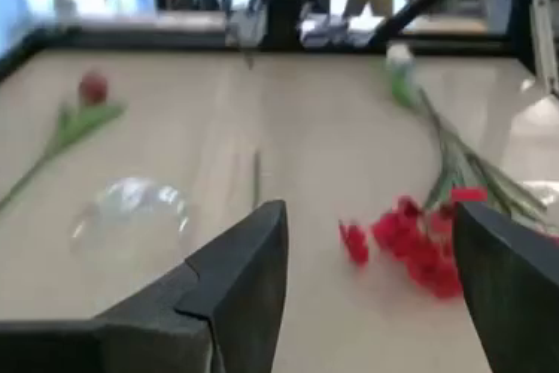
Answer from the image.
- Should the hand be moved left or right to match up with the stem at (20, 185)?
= left
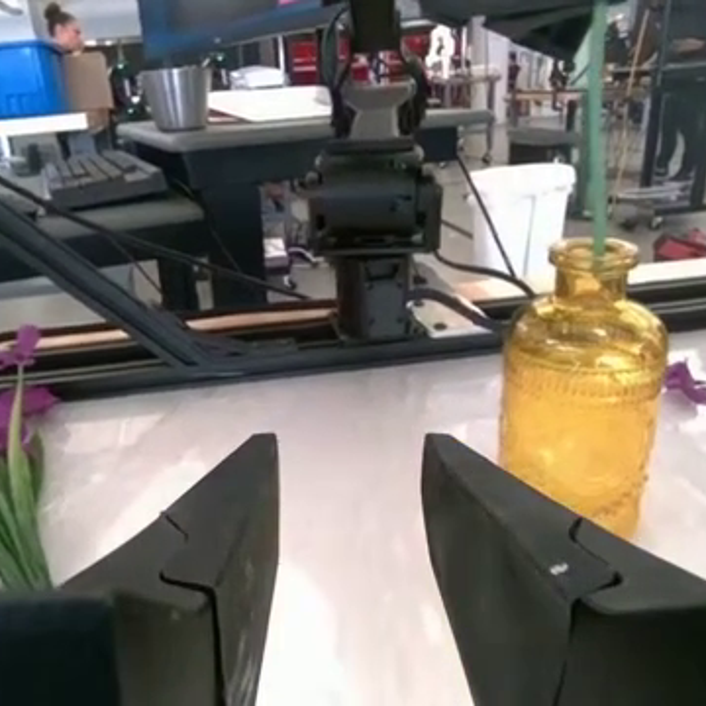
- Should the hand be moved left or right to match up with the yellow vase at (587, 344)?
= right
